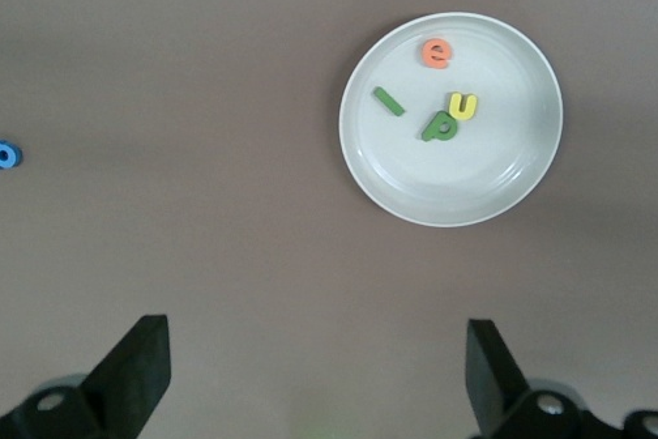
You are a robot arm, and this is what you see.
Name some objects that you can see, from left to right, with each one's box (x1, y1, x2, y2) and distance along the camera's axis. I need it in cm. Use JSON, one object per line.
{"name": "white plate", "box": [339, 13, 563, 227], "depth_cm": 48.0}
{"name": "orange letter", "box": [422, 38, 452, 69], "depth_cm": 44.5}

